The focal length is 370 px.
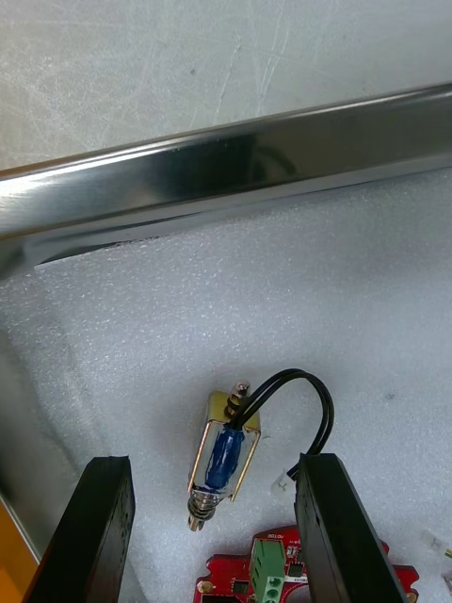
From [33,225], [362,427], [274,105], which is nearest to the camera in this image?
[33,225]

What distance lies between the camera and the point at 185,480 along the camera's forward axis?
0.129 metres

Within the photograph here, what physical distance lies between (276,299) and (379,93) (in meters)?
0.059

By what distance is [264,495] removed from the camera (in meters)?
0.134

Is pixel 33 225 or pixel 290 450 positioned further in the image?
pixel 290 450

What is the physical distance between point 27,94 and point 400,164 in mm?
86

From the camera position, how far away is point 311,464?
0.097 metres

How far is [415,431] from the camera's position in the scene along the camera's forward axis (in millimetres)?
127

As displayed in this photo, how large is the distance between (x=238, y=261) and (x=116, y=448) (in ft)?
0.248

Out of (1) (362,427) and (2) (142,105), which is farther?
(1) (362,427)

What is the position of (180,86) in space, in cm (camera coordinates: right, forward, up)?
(-0.9, 8.9, 5.0)

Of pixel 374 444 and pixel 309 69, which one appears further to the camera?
pixel 374 444

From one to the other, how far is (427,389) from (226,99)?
4.26 inches

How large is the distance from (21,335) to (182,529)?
0.307 feet

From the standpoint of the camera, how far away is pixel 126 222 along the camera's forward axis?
0.245ft

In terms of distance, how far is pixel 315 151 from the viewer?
0.067m

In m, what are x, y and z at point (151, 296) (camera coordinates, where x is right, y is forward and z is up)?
(-0.019, 0.105, -0.001)

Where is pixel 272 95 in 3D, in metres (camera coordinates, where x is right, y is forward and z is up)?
(0.014, 0.090, 0.048)

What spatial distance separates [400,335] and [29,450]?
4.66 inches

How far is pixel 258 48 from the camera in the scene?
0.285 ft

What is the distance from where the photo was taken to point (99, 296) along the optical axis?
10.4cm

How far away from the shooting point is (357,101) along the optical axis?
0.066m

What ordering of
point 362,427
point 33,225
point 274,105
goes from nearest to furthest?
point 33,225, point 274,105, point 362,427
